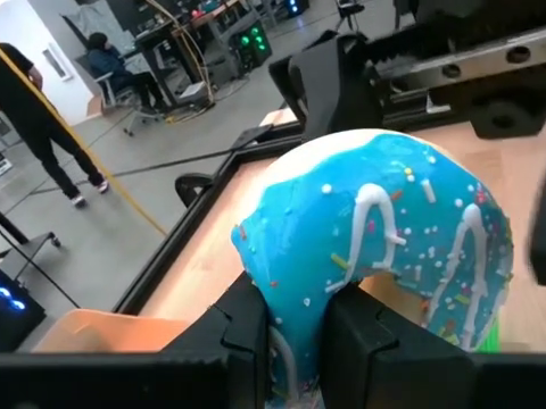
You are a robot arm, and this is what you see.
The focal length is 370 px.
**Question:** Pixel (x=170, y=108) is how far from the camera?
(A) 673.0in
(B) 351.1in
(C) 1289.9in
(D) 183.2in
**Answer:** (D)

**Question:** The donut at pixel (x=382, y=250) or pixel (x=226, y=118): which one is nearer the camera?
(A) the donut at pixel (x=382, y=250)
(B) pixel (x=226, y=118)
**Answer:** (A)

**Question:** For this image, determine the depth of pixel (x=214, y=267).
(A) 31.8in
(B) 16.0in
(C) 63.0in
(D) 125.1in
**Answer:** (B)

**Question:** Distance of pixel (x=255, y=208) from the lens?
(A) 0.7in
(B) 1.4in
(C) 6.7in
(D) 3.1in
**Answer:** (D)

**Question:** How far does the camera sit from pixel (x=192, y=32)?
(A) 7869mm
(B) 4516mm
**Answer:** (B)

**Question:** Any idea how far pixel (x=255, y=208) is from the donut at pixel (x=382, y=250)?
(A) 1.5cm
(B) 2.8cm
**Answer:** (B)

